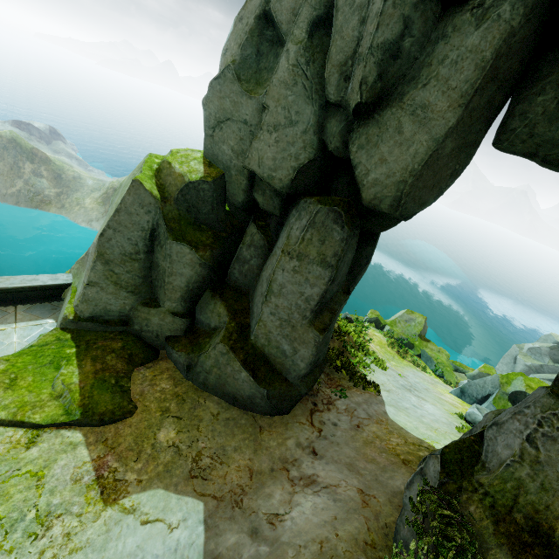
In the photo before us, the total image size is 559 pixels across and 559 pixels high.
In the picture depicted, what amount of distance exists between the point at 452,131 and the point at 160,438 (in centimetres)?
1010

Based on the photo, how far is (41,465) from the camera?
6.32m

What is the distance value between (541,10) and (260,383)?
9874mm

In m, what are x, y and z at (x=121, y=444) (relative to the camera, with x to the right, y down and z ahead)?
(-4.05, 4.23, 7.18)

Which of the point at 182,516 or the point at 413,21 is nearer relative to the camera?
the point at 413,21

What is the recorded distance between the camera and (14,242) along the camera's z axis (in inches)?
1267

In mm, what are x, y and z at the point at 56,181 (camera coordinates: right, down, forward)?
(-29966, -13195, 37531)

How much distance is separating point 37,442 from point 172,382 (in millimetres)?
3391

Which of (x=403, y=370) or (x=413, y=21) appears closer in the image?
(x=413, y=21)

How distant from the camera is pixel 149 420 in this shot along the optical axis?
7879mm

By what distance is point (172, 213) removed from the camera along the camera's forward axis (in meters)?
9.13

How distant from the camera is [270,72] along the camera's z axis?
7539 mm

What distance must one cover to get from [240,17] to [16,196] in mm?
42006

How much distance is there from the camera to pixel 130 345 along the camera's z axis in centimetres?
955

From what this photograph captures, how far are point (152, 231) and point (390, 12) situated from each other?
317 inches

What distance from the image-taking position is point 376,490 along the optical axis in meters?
6.47

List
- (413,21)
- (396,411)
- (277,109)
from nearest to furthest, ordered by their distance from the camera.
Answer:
(413,21)
(277,109)
(396,411)

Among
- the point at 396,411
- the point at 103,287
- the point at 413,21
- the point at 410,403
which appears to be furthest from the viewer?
the point at 410,403

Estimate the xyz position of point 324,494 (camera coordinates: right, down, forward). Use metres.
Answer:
(1.08, 5.15, 6.69)

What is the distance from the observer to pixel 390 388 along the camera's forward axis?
12156 millimetres

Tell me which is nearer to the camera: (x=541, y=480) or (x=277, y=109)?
(x=541, y=480)

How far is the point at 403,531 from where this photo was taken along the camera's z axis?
486cm

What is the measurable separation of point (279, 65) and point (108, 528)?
11239mm
